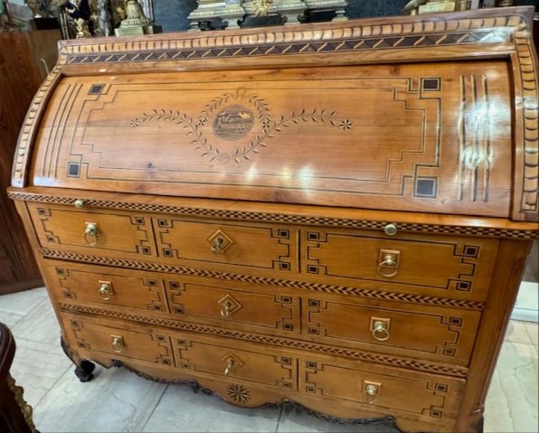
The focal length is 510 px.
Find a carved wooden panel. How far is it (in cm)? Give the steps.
Position in the image: (288, 130)
Edges: (42, 134), (508, 137)
Size in pixels = sqrt((508 - 42)^2 + (137 - 134)^2) = 466 px
Real size ≈ 111.0 cm
Depth = focal length * real size / size in pixels = 510 * 111.0 / 466 = 121.5 cm
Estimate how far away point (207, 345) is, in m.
1.46
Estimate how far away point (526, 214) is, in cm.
104.5
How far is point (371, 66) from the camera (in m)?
1.22
